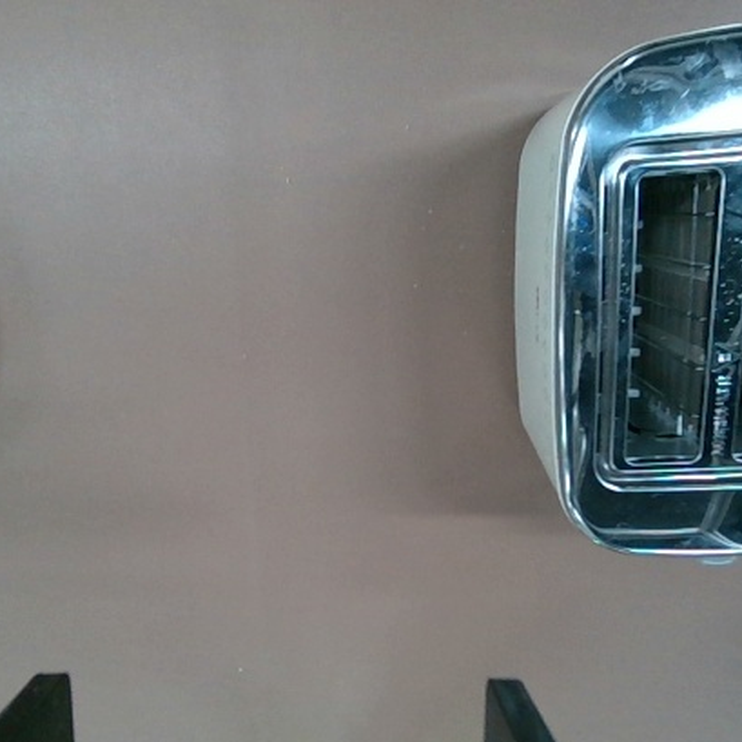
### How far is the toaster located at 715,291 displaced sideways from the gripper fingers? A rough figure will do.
About 19 centimetres right.

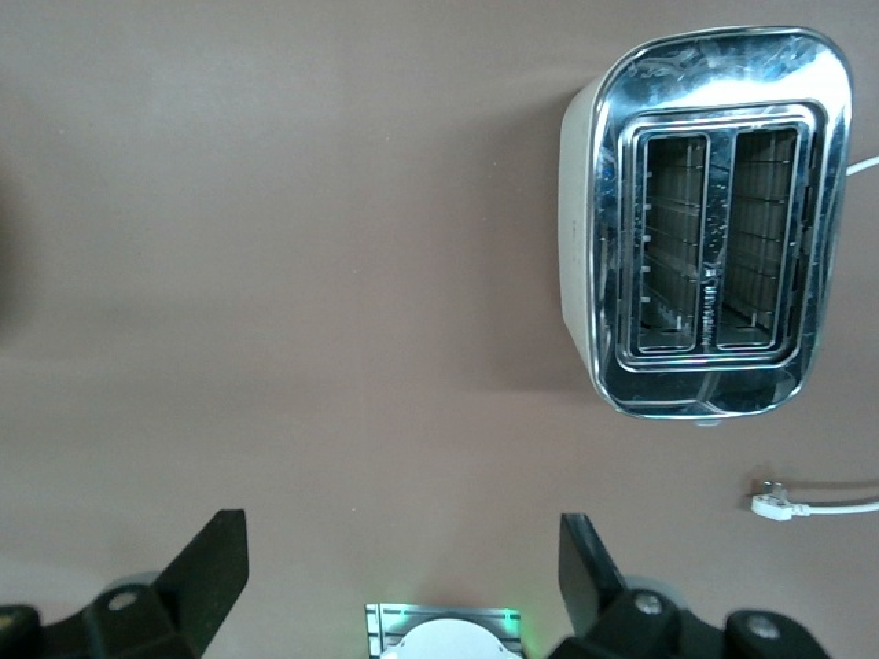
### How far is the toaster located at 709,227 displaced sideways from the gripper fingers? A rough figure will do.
About 18 centimetres right.

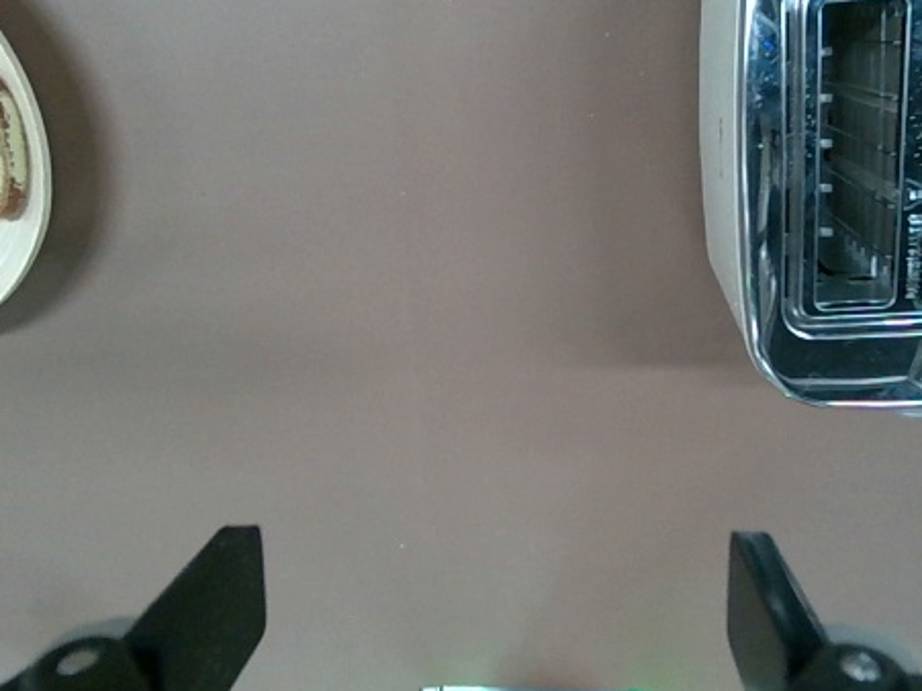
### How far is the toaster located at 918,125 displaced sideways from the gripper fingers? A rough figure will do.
About 17 centimetres right.

